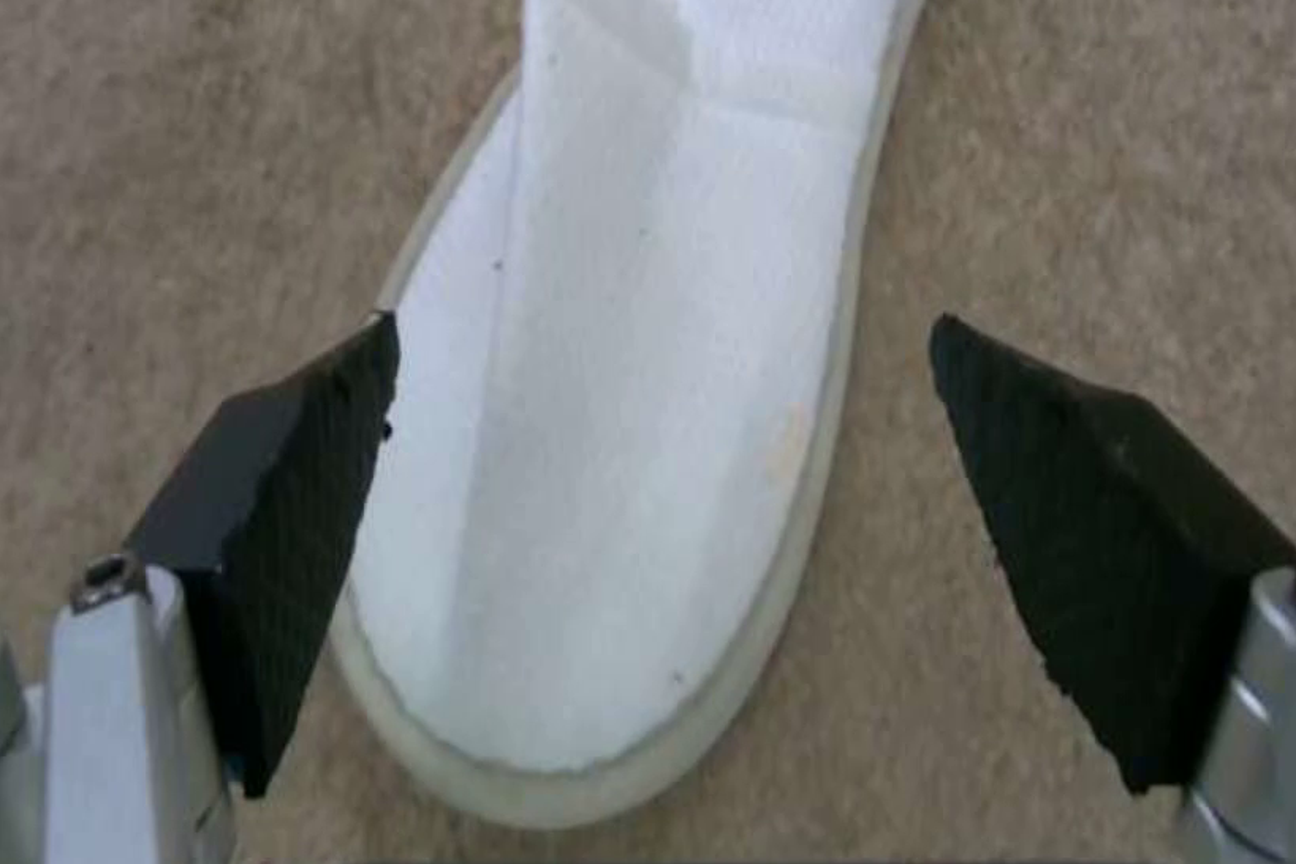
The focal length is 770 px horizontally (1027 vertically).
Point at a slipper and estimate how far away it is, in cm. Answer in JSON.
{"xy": [625, 282], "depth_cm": 17.8}
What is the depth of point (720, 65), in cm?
20.1
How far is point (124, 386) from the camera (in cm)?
20.4
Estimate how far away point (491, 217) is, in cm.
19.8
